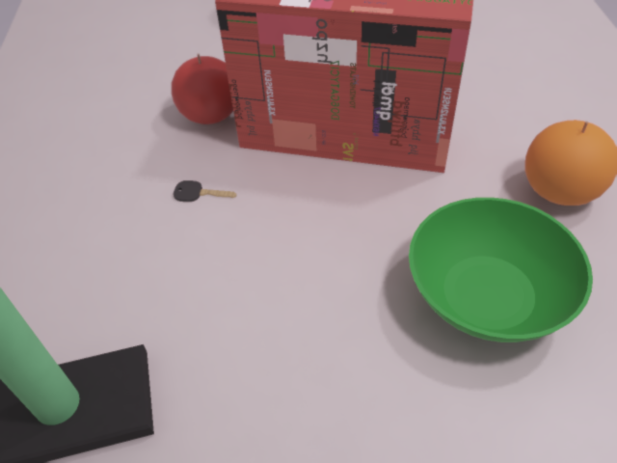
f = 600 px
For this image, determine the depth of the bowl at [500, 269]. -> 475 mm.
What's the length of the vector from the bowl at [500, 269] to the box at [346, 77]? -> 201 mm.
Quick one: the surface at [22, 360] or the surface at [366, 102], which is farther out from the camera? -> The surface at [366, 102].
depth check: the surface at [171, 352] beyond the key at [196, 191]? Answer yes or no. -> No.
Please report the distance between the lens and the surface at [214, 73]. -> 573 mm.
Tell me the distance from the viewpoint to the surface at [615, 204]. -> 521 mm.
how far away is the surface at [196, 185] from the camera in this shot -> 553 mm.
